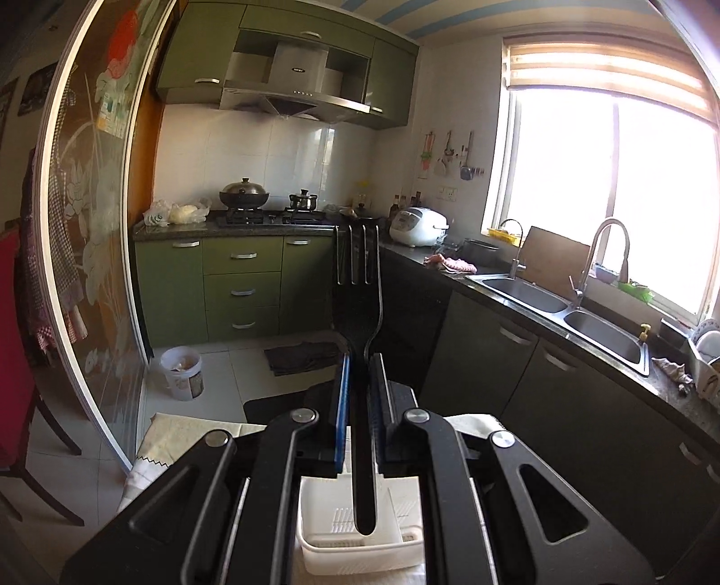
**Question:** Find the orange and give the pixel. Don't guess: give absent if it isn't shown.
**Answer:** absent

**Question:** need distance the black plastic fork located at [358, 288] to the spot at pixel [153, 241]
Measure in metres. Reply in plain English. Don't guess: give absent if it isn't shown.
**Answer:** About 1.48m, straight-line.

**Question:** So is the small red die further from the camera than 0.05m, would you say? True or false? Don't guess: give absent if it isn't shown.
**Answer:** absent

